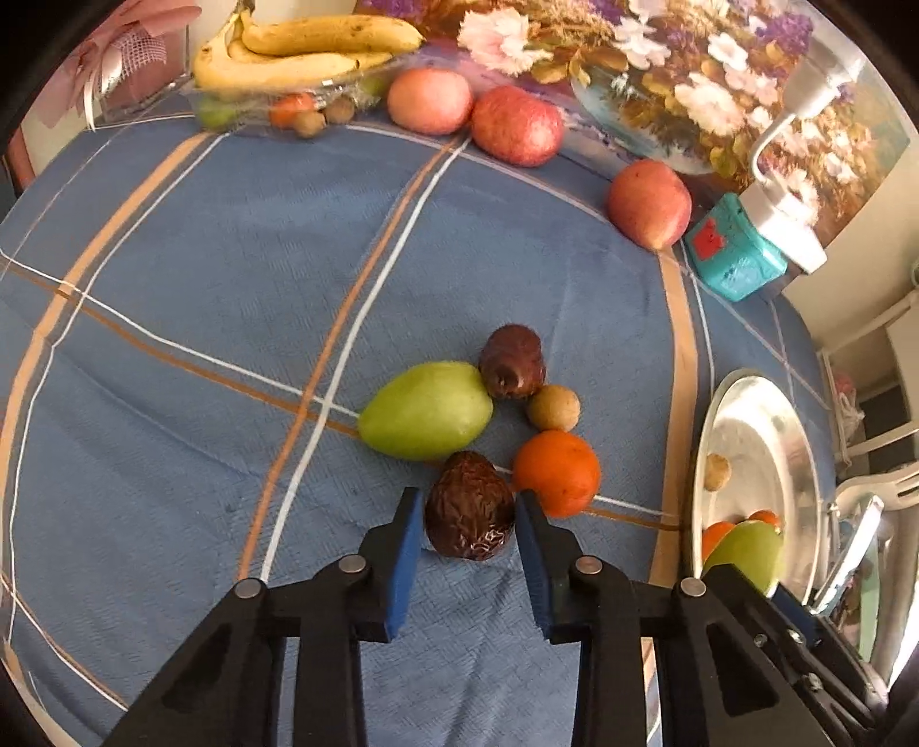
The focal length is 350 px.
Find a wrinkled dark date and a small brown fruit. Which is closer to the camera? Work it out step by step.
Wrinkled dark date: pixel (470, 512), depth ≈ 12.4 cm
Small brown fruit: pixel (552, 407), depth ≈ 15.6 cm
Comparison: 12.4 < 15.6
Answer: wrinkled dark date
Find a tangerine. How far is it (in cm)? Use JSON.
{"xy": [555, 473], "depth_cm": 13.5}
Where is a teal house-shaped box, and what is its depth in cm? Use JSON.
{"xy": [733, 255], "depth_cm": 23.5}
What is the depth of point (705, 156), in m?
0.224
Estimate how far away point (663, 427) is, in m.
0.196
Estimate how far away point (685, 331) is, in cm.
22.6
